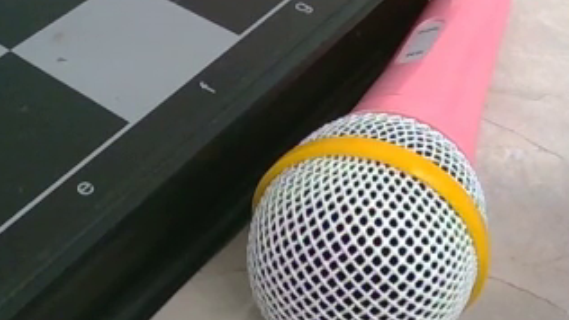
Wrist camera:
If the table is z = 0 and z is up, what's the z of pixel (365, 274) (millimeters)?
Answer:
approx. 41 mm
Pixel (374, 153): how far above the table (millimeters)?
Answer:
approx. 51 mm
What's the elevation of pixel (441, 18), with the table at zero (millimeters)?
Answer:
approx. 30 mm
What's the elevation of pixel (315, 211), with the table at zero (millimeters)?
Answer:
approx. 45 mm
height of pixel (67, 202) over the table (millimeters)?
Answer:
approx. 41 mm
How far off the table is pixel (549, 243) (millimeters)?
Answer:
approx. 0 mm
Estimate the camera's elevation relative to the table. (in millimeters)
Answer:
approx. 151 mm
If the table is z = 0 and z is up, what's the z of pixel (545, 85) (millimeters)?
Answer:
approx. 0 mm
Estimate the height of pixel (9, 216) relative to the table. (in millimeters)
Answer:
approx. 41 mm
